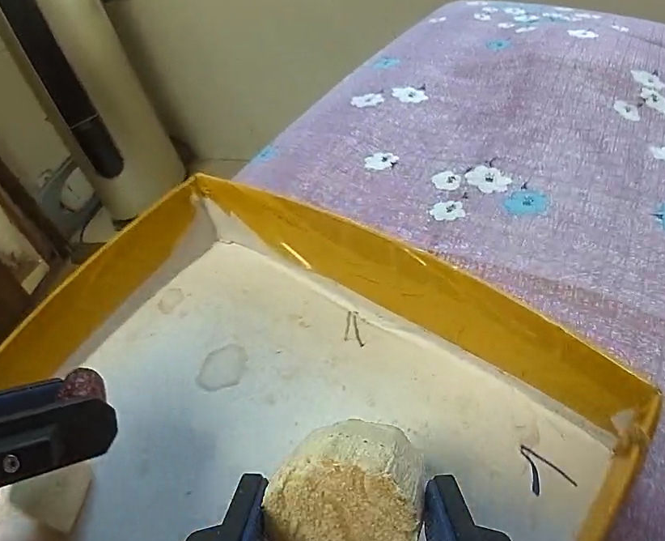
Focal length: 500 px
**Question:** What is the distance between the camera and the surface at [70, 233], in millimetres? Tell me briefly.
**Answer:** The surface at [70, 233] sits 1897 millimetres from the camera.

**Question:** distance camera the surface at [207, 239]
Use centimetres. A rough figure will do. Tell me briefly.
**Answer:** The distance from the camera to the surface at [207, 239] is 26 centimetres.

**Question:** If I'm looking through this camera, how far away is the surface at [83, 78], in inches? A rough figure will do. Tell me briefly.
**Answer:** The surface at [83, 78] lies at roughly 56 inches from the camera.

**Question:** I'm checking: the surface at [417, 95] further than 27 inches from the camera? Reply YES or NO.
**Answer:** NO

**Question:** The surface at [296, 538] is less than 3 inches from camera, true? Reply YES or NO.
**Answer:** NO

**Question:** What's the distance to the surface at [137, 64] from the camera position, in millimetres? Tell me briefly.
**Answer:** Seen from the camera, the surface at [137, 64] lies at a depth of 1737 millimetres.

